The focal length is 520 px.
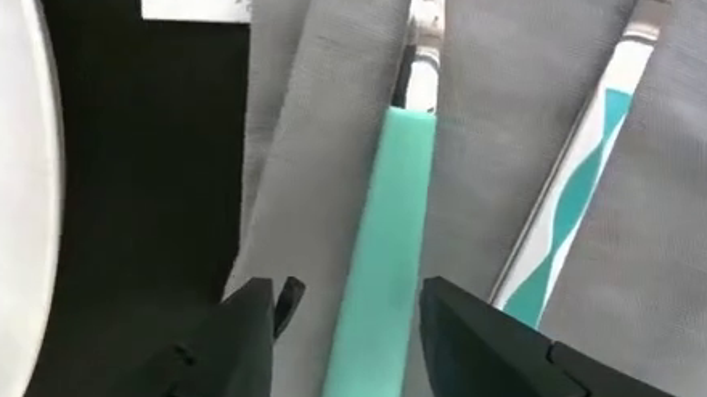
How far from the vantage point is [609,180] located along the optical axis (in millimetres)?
120

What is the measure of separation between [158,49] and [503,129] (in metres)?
0.080

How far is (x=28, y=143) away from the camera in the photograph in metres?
0.105

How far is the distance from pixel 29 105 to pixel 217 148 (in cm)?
4.0

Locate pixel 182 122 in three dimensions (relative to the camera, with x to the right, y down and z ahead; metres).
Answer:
(-0.040, -0.017, 0.119)

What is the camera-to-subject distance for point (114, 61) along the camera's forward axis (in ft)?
0.381

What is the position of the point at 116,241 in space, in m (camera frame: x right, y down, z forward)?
(-0.059, 0.011, 0.126)

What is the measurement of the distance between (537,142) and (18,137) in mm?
113

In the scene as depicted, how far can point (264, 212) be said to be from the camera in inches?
4.66

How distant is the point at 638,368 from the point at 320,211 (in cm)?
8.5

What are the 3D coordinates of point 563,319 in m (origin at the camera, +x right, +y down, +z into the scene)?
(0.048, 0.028, 0.125)

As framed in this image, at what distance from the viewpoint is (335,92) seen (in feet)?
0.377

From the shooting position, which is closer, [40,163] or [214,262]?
[40,163]

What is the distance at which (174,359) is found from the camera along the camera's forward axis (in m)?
0.069

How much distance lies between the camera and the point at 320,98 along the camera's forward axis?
0.115 metres

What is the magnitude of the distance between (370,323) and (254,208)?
0.037 meters

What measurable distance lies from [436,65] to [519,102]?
0.82 inches

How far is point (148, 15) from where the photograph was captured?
114mm

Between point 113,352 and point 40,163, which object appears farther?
point 113,352

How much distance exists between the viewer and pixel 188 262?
12.6 cm
